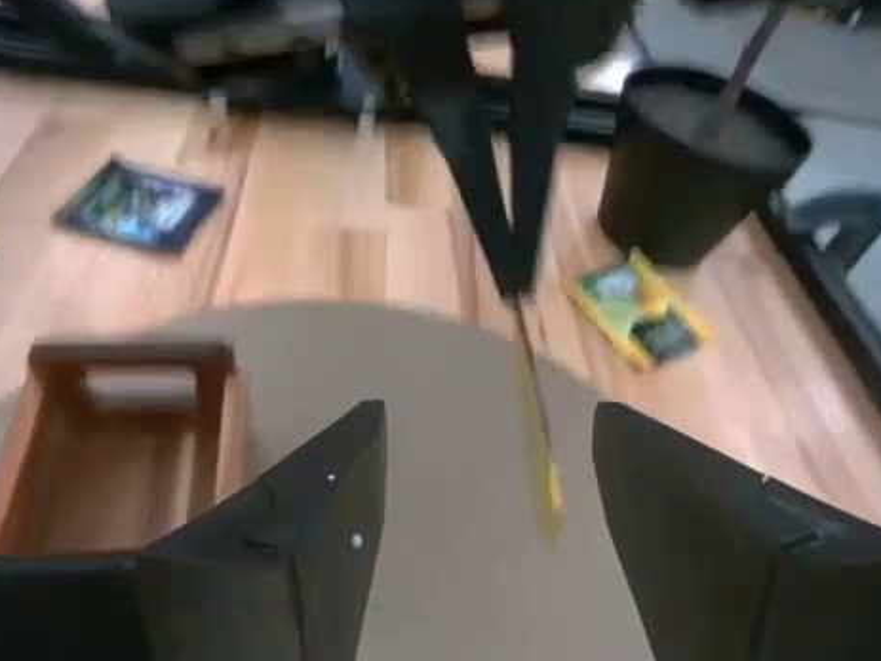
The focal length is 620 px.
Do I correct left or right to get aligned with the wooden tray at pixel 122,460? -> Left.
Along the approach axis, how far is the wooden tray at pixel 122,460 ahead of the jaws? -> 4.9 inches.
For the wooden tray at pixel 122,460, give the up-or-down offset from the gripper's boresight in the wrist image. -> Down by 3.5 inches.
